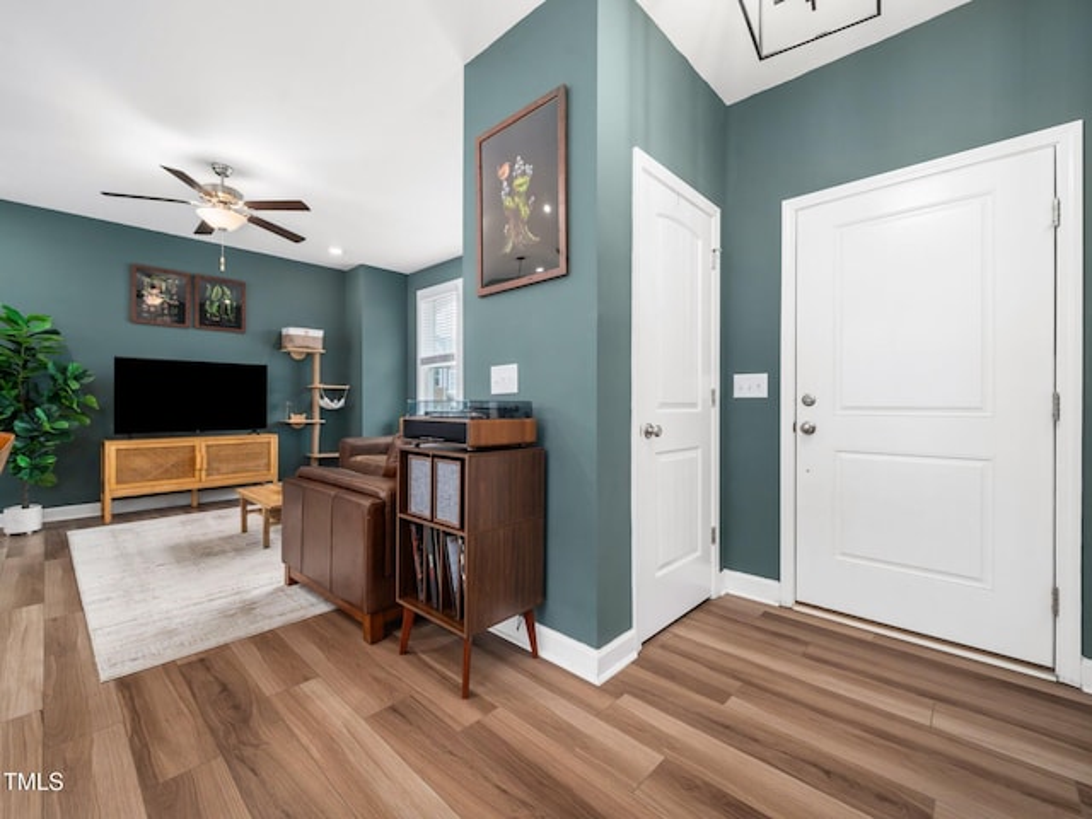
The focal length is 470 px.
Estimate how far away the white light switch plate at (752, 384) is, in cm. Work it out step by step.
Edge pixels: (732, 385), (768, 385)
Physical size ≈ 19.2 cm
Apparent size = 768 − 732 = 36 px
Depth = focal length × physical size / apparent size = 470 × 19.2 / 36 = 250.7 cm
